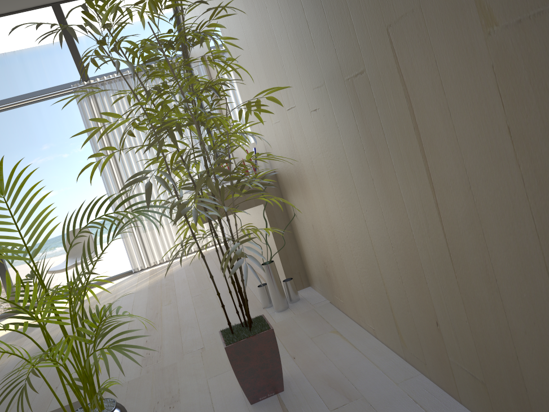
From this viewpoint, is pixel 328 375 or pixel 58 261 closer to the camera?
pixel 328 375

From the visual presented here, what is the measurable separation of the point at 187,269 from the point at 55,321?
123 inches

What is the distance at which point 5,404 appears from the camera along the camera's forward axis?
2841mm

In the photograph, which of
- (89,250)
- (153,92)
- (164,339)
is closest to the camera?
(89,250)

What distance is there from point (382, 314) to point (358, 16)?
121 cm

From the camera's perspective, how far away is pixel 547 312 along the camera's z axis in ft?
3.50

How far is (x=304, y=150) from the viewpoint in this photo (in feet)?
7.76

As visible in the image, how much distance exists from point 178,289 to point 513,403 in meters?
3.23

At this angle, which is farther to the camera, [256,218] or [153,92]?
[256,218]

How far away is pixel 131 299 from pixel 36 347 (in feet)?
2.72

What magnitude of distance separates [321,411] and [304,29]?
1399 millimetres

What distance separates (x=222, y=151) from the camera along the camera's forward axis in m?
1.84

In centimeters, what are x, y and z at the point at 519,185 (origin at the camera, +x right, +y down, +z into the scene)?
(50, -4, 101)

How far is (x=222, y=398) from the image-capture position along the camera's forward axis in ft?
7.03

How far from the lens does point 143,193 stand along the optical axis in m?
1.92

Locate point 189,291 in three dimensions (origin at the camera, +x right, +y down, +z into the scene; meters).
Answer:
(-0.67, 0.68, 4.03)

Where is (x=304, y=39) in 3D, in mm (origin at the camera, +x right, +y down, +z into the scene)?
(117, -641, 1886)

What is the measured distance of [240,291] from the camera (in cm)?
205

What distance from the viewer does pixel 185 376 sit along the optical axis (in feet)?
8.09

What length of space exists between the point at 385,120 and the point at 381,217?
1.33 ft

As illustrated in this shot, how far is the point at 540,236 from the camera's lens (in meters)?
1.01

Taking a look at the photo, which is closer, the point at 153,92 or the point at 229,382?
the point at 153,92

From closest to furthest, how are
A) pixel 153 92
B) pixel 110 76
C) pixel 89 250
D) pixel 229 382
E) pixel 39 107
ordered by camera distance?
pixel 89 250, pixel 153 92, pixel 229 382, pixel 110 76, pixel 39 107
